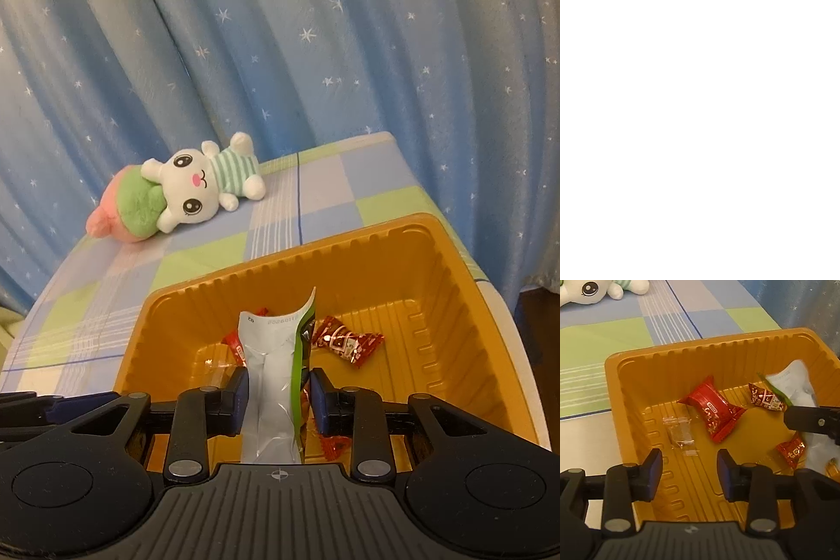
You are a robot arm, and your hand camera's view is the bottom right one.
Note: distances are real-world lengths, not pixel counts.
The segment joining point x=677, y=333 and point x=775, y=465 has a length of 0.240 m.
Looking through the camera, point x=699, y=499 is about 0.232 m away.
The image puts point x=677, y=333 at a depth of 0.364 m.
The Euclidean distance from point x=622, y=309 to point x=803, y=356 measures 0.309 m.
